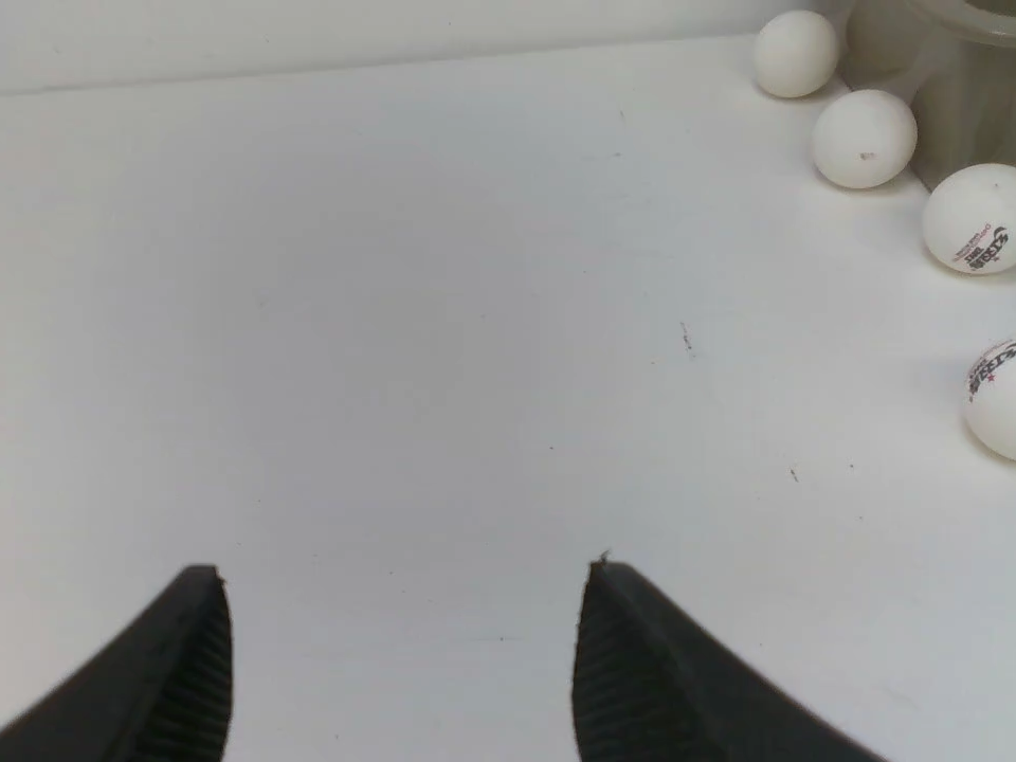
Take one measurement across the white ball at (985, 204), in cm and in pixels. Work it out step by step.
Physical size: about 4.0 cm
Endpoints: (985, 164), (985, 273)
Size in pixels = 273 - 164 = 109 px
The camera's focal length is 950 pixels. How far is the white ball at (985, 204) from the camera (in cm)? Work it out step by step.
Depth = focal length * physical size / size in pixels = 950 * 4.0 / 109 = 34.9 cm
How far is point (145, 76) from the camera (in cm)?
58.6
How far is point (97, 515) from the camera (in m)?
0.322
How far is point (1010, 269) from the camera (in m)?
0.370
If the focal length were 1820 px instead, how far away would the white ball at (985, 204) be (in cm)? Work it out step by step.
Depth = focal length * physical size / size in pixels = 1820 * 4.0 / 109 = 66.8 cm
